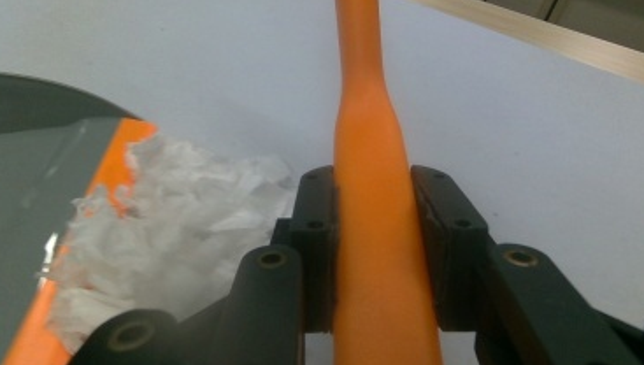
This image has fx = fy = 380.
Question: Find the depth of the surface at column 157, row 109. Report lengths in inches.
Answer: 8.6

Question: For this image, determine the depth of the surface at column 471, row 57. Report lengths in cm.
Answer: 27.3

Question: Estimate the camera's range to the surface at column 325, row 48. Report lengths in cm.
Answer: 27.1

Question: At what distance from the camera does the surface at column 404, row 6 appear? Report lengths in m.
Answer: 0.320

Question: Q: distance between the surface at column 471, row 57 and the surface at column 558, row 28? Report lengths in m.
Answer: 0.157

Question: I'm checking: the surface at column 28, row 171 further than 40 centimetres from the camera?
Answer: nope

